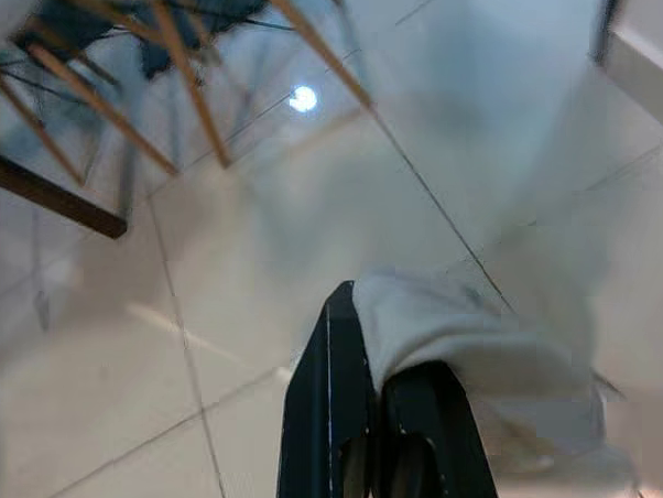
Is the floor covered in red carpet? No, the floor is pale, shiny tile.
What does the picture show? A black gripper holds a pale cloth above a shiny tiled floor, with wooden furniture legs at the upper left.
How far is the spot at (363, 396) to the white cloth at (457, 331)? No need to be exact. Reply in plain English. Around 2cm, point to point.
